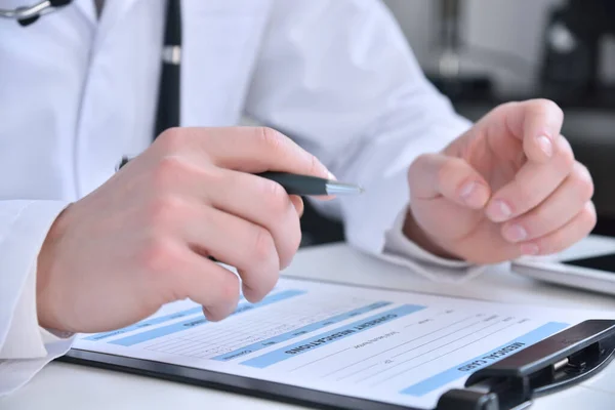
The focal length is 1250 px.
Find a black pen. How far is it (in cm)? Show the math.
Location: (302, 183)
Edges: (122, 161), (362, 192)
Size in pixels = sqrt((362 - 122)^2 + (192 - 161)^2) = 242 px
Real size: about 12.8 cm
Depth = focal length * real size / size in pixels = 1250 * 12.8 / 242 = 66.1 cm
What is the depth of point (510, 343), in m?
0.688
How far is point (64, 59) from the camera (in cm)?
99.0
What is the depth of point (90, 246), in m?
0.662
